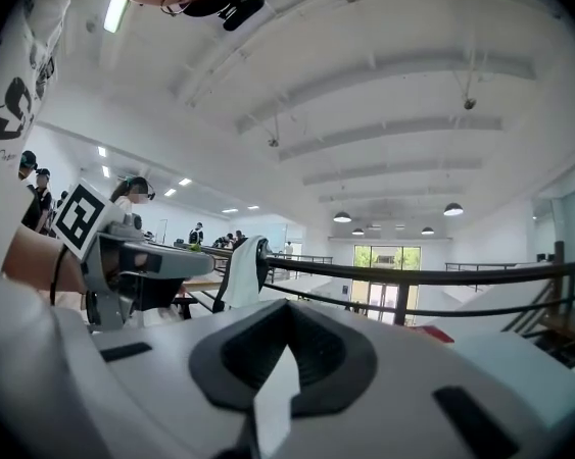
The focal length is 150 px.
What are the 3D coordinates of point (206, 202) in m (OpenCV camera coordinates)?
(-3.147, -1.041, 5.630)

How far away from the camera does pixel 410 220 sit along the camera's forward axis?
5076 millimetres

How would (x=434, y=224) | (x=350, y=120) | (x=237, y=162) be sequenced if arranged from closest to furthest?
1. (x=350, y=120)
2. (x=237, y=162)
3. (x=434, y=224)

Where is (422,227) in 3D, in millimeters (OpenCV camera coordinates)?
(5209, -37, 4781)

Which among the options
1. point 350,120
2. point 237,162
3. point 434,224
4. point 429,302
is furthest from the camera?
point 434,224

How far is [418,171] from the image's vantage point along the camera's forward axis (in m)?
3.32

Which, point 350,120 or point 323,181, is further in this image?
point 323,181

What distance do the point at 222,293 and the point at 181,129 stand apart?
3028 millimetres

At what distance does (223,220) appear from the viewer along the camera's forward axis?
6210 mm

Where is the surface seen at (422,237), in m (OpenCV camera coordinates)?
(5.136, 0.318, 4.715)

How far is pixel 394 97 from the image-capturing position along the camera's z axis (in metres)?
1.83

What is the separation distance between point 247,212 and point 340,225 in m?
3.79

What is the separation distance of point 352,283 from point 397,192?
395.5 centimetres

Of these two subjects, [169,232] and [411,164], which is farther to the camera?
[169,232]

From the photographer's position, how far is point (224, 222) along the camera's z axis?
622.5 cm

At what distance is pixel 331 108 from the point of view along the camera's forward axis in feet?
7.95

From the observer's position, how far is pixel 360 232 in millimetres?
5706

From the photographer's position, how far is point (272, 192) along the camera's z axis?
4.08 meters

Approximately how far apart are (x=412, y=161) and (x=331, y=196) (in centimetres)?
295.1

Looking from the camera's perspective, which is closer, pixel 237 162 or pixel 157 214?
pixel 237 162

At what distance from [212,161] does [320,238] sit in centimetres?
441.0

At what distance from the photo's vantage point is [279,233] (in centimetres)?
552.8

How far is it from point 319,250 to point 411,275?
16.831 ft
